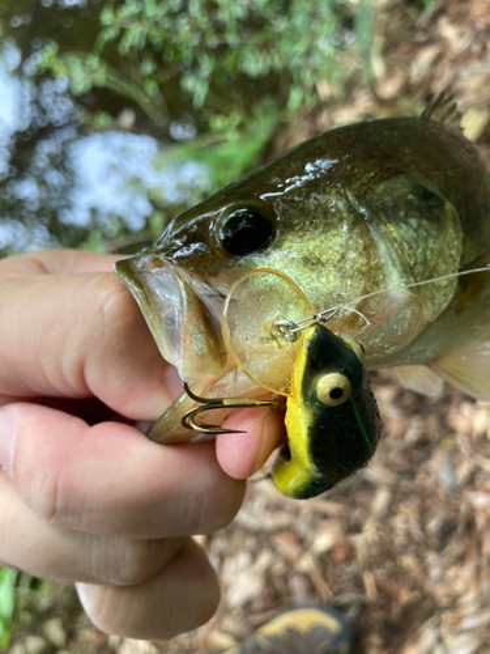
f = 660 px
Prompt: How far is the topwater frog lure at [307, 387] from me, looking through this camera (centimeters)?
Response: 11.5

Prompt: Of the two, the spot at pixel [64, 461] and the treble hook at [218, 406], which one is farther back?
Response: spot at pixel [64, 461]

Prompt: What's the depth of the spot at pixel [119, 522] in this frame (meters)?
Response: 0.157

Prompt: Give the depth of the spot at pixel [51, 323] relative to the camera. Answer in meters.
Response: 0.154

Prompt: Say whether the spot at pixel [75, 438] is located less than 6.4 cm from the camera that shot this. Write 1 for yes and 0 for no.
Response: 0

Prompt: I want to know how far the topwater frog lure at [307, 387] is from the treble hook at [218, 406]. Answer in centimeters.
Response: 2.1

